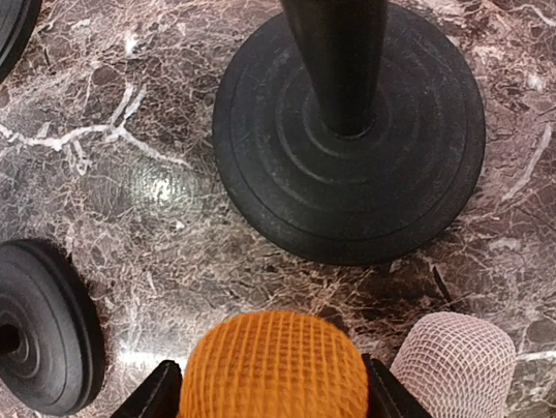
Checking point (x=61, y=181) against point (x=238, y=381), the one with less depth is point (x=238, y=381).
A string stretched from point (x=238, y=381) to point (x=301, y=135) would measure 83 millimetres.
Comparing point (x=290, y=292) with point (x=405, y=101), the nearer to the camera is point (x=405, y=101).
